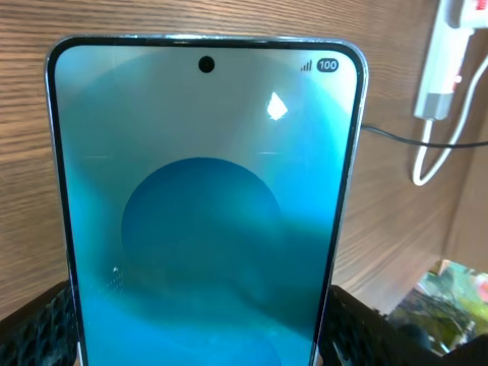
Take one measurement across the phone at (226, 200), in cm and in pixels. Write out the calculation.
True span: about 6.7 cm
Opposite edges: (61, 200), (344, 200)
Span in pixels = 344 - 61 = 283 px
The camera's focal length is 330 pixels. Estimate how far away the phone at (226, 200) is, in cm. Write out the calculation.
Depth = focal length * true span / span in pixels = 330 * 6.7 / 283 = 7.8 cm
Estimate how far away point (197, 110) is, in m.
0.072
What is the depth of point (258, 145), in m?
0.074
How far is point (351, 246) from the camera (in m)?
0.388
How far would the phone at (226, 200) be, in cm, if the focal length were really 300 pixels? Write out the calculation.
Depth = focal length * true span / span in pixels = 300 * 6.7 / 283 = 7.1 cm
